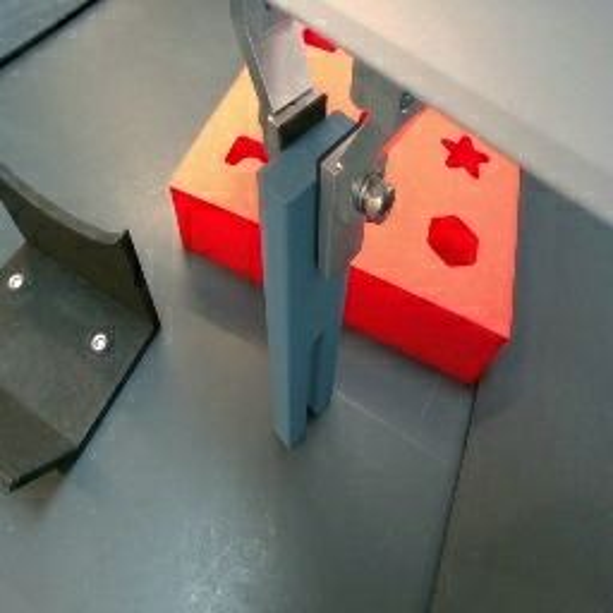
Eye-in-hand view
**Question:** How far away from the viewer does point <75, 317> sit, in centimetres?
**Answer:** Roughly 25.4 cm from the viewpoint.

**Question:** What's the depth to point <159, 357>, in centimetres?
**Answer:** About 25.3 cm from the camera.

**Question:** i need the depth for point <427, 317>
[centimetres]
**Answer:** Its depth is about 23.5 cm.

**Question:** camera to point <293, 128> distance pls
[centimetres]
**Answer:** That's 13.5 cm.

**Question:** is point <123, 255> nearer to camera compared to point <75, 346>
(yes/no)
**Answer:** yes

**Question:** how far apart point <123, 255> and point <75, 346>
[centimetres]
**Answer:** Somewhere around 7.5 cm.

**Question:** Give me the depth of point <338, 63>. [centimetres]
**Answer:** Approximately 32.7 cm.

